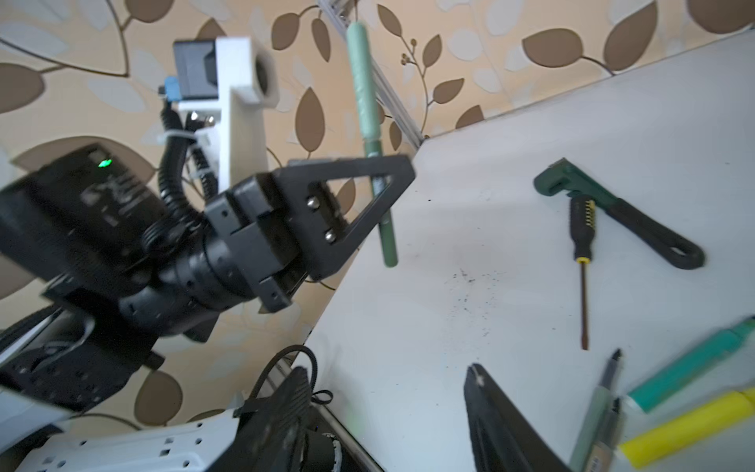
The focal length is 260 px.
closer to the fingers: the green pen at 385,229 or the dark green wrench
Answer in a sentence.
The green pen is nearer.
I need the distance from the fingertips to the black-handled screwdriver. Tell me briefly.
Close to 34.3 cm.
How far left/right, up/down and in/out from the fingertips is the teal pen at 690,379? Tell me briefly.
About 25.4 cm right, 11.7 cm down and 7.9 cm forward.
Is my end effector aligned on the pale green clip cap inside 5 cm?
No
the move, not forward, that aims the claw at the yellow pen at 690,428? Answer in a sentence.
Move the gripper 23.1 cm right and 13.0 cm down.
What move do the gripper fingers need, in their own frame, to reach the grey-green pen at 600,408? Answer in a sentence.
Travel 19.4 cm right, 15.6 cm down and 8.1 cm forward.
How far past the fingertips, in the pointing direction, is the pale green clip cap? Tell me briefly.
Something like 11.3 cm.
